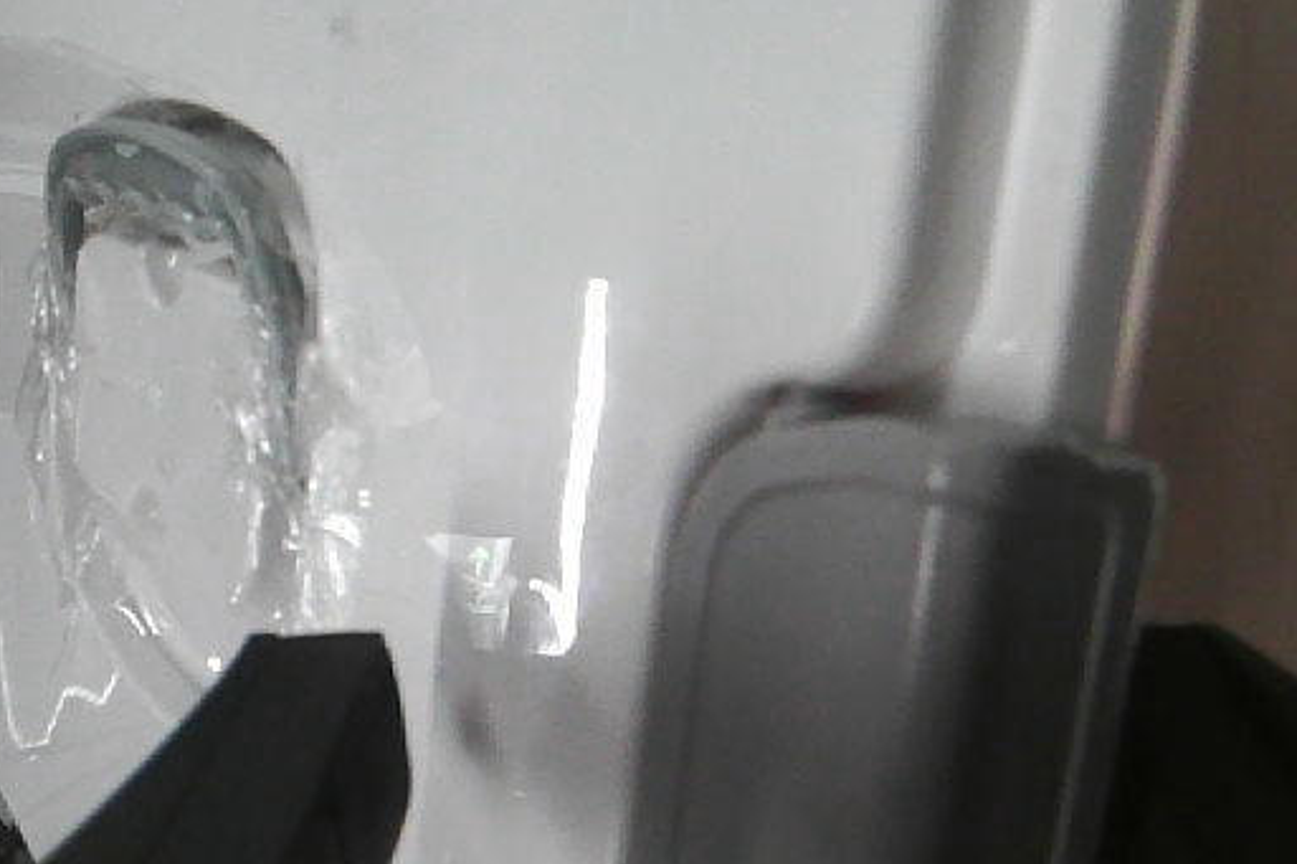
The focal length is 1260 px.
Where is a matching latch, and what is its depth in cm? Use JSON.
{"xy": [887, 698], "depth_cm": 8.4}
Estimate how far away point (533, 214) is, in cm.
12.0
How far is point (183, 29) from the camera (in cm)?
19.4
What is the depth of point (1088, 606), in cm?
8.5
